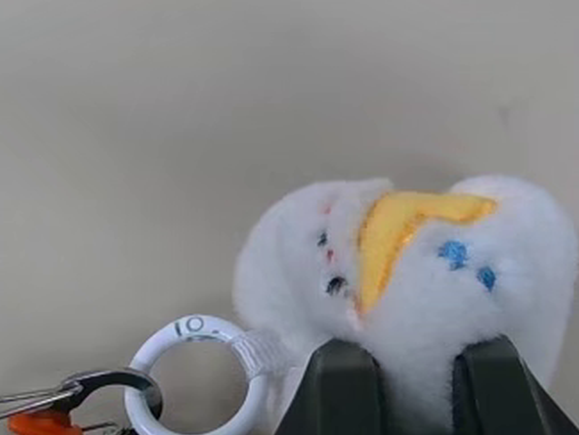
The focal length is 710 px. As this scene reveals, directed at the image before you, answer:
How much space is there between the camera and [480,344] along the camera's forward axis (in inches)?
3.09

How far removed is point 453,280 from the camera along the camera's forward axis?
0.264 ft

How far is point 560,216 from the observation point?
0.315 feet

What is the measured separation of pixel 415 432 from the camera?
0.078 metres

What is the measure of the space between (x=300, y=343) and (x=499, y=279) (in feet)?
0.096

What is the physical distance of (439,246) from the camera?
8.3cm

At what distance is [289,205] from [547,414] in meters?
0.050

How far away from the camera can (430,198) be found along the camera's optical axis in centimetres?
9.3

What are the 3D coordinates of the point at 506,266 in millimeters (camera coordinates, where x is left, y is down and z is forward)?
(-26, 6, 84)

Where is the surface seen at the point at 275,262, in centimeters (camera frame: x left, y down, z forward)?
(0.2, 0.7, 10.2)

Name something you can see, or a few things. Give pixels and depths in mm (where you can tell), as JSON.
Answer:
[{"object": "white ring", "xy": [193, 384]}, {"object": "small white-and-yellow charm", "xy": [408, 268], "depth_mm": 82}, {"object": "small clip", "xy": [16, 426], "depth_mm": 109}]

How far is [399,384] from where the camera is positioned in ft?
0.257

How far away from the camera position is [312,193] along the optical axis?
104 millimetres

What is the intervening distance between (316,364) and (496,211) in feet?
0.106
